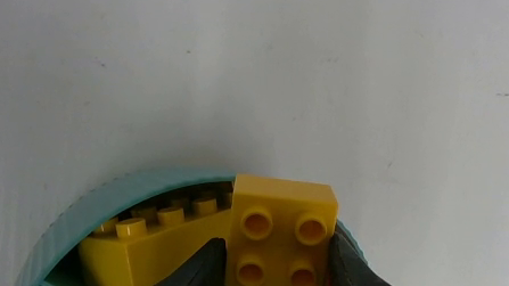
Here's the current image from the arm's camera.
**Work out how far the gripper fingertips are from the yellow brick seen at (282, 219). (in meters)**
0.019

